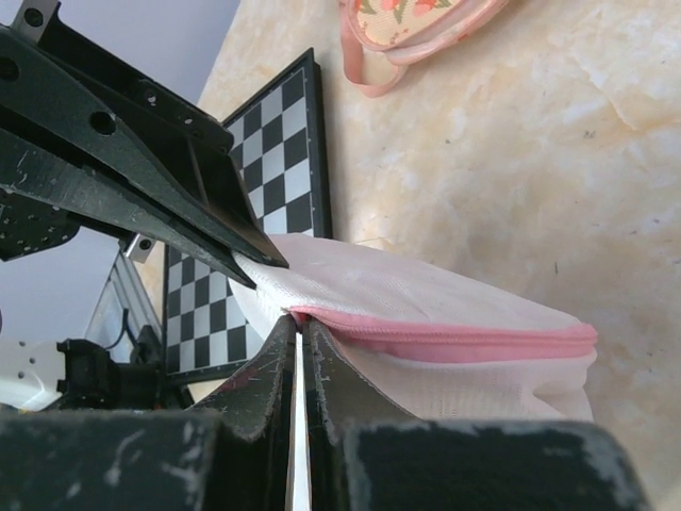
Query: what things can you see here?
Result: black gripper jaws, white fabric pouch with pink zipper, black and white checkerboard, part of a pink patterned item, marbled surface
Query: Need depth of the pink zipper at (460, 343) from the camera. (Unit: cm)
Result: 15.4
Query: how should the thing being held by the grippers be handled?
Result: gently, without snagging the thin fabric
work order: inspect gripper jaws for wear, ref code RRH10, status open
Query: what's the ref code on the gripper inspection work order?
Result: the ref code is RRH10.
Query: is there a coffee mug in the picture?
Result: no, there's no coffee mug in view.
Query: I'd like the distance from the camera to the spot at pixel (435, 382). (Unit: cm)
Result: 15.6
